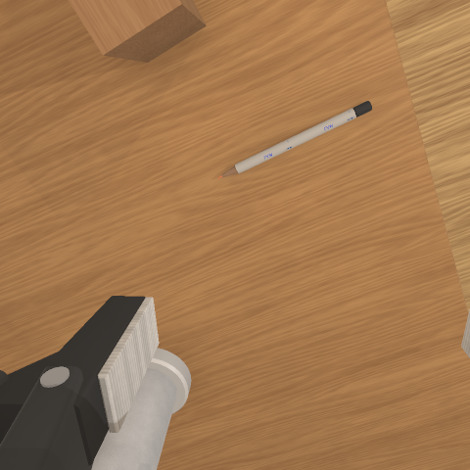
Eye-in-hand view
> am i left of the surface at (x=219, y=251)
no
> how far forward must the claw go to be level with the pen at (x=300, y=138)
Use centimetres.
Something like 24.9 centimetres.
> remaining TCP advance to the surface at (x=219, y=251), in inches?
10.2 inches from the fingertips.
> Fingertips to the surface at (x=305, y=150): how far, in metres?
0.259 metres.
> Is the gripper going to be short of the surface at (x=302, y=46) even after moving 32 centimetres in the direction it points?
no
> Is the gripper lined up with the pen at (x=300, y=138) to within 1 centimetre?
no
